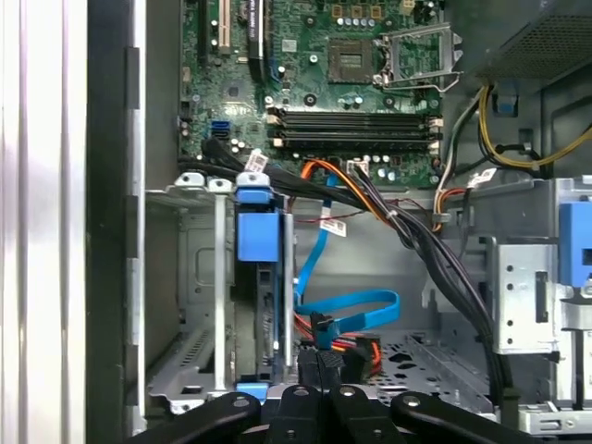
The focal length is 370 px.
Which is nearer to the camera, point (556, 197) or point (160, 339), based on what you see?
point (556, 197)

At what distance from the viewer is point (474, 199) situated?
11.28 inches

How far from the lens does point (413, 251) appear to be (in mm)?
365

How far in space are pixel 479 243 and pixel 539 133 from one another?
5.03 inches

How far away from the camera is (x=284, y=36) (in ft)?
1.13

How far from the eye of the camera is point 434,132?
33.2cm

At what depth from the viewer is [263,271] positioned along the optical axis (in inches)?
8.06

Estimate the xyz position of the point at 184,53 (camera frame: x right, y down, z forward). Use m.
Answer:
(-0.102, -0.162, 0.338)

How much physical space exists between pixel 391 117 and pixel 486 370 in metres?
0.23

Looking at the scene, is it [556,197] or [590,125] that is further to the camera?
[590,125]

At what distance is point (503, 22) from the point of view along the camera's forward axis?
0.26m

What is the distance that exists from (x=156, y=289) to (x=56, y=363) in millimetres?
172

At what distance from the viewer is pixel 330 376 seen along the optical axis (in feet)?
0.47

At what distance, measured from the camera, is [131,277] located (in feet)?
0.61

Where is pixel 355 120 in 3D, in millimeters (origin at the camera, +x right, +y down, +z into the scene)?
(56, -98, 336)

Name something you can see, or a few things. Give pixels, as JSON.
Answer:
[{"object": "wired plug", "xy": [316, 327]}]

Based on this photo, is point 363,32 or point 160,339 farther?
point 363,32

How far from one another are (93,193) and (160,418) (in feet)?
0.40
